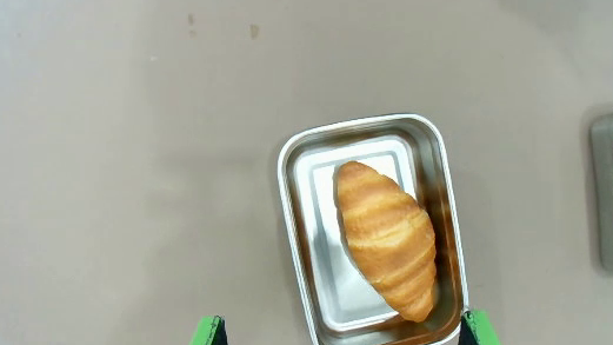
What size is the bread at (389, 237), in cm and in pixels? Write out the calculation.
Actual size ≈ 12.7 cm
Opposite edges: (375, 170), (407, 319)
Apparent size = √((407 - 375)² + (319 - 170)²) = 152 px
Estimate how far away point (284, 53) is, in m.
0.352
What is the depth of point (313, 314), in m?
0.354
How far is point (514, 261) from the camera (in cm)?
38.4
